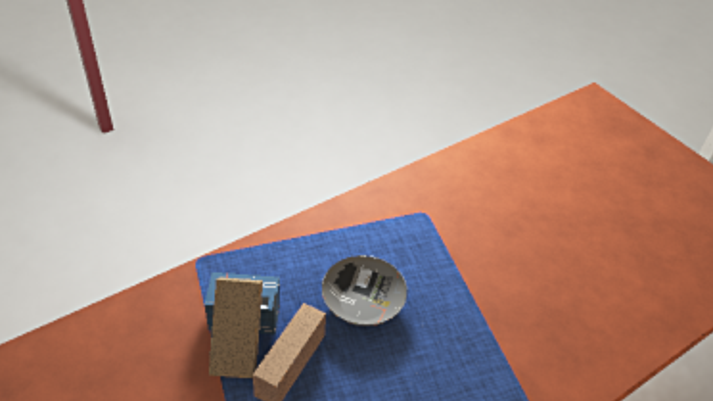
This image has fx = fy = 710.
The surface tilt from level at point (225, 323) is 43 degrees.
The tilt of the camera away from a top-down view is 45 degrees.
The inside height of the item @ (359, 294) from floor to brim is 34 mm.
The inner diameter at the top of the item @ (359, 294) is 133 mm.
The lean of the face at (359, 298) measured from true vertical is 90 degrees.
